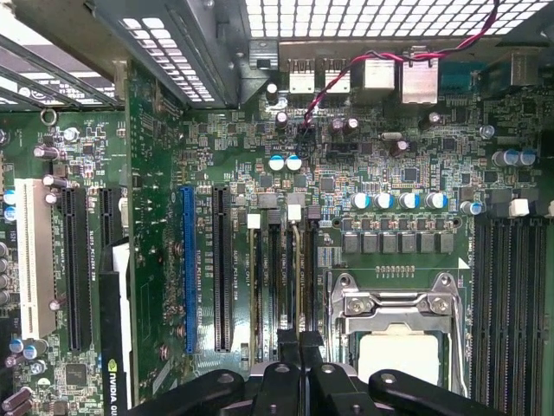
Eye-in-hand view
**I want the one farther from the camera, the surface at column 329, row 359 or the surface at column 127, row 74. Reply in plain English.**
Probably the surface at column 329, row 359.

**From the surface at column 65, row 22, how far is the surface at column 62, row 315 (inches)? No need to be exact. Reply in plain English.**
Around 6 inches.

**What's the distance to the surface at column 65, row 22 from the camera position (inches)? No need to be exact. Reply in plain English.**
The camera is 4 inches from the surface at column 65, row 22.

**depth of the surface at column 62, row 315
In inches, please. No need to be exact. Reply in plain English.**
The depth is 8 inches.

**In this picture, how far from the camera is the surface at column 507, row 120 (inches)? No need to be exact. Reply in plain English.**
7 inches.

